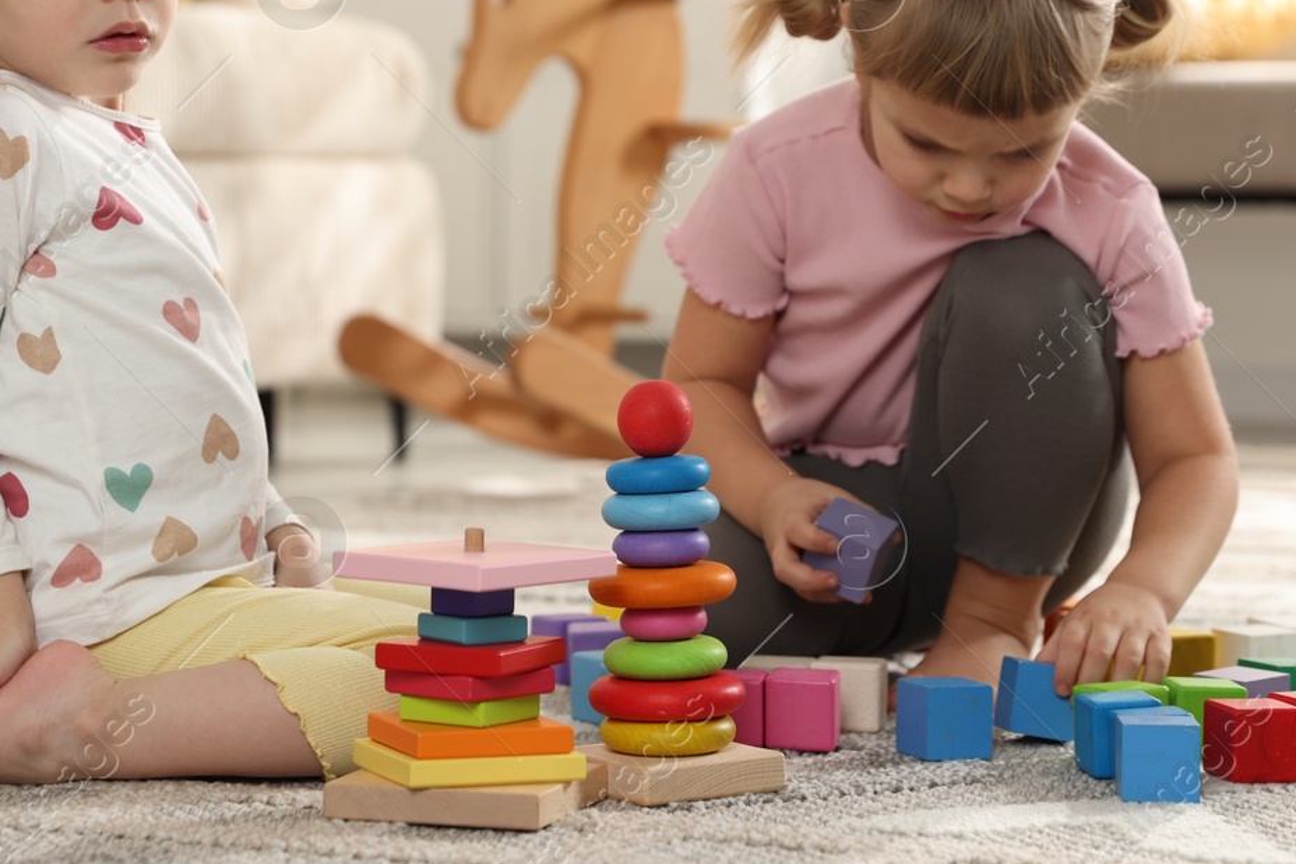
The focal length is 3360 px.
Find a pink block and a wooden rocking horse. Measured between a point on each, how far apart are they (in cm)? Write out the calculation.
Pink block: at (475, 565), depth ≈ 181.6 cm
Wooden rocking horse: at (604, 175), depth ≈ 331.0 cm
Gap in the image plane ≈ 26.4 cm
Depth gap = 331.0 - 181.6 = 149.4 cm
Total distance = √(gap in the image plane² + depth gap²) = √(26.4² + 149.4²) = 151.7 cm
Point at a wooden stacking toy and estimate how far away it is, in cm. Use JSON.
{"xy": [669, 626], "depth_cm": 188.2}
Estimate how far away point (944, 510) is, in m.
2.155
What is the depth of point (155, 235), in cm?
198.3
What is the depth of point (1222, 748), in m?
1.942
